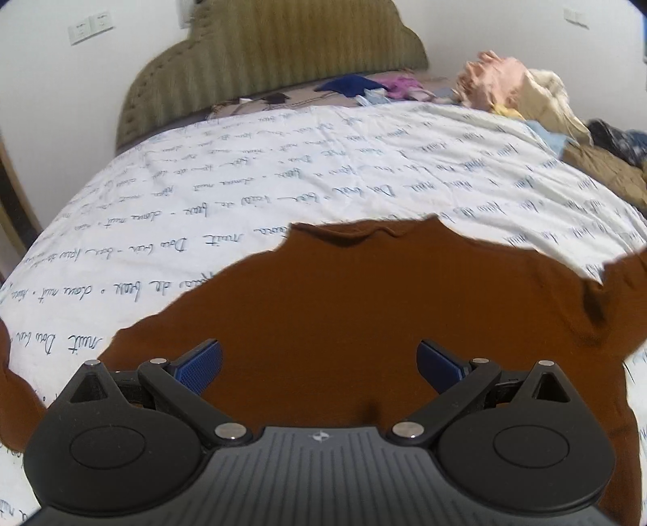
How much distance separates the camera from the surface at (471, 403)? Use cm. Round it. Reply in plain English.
The surface at (471, 403) lies at roughly 7 cm from the camera.
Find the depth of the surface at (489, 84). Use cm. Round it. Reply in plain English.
From the viewpoint of this photo, the surface at (489, 84) is 77 cm away.
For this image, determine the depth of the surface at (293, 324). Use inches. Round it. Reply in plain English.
From the viewpoint of this photo, the surface at (293, 324) is 9 in away.
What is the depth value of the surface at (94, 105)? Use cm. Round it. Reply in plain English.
In this image, the depth of the surface at (94, 105) is roughly 77 cm.
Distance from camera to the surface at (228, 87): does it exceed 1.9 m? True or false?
False
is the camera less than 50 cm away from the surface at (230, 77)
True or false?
False
